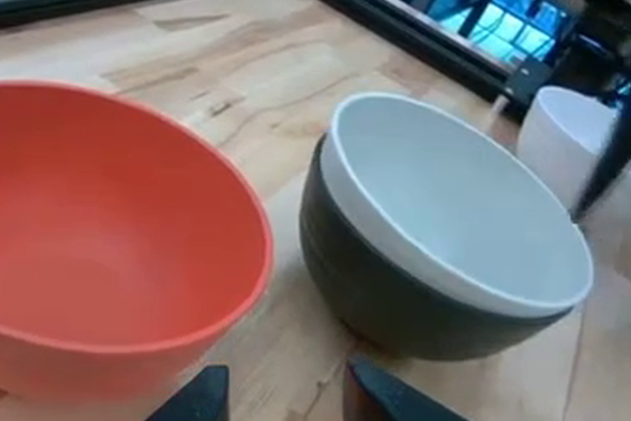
[request] To get my fingers lined up with the white bowl at pixel 459,203, which way and how far do I move sideways, in inches? Number only. Positive means right.
[reply] 5.0
[request] Would you say the black bowl at pixel 412,323 is left or right of the gripper?
[reply] right
[request] How far to the left or right of where the gripper is pointing is the red bowl at pixel 61,241, in inches? Number only. Positive means right.
[reply] -3.5
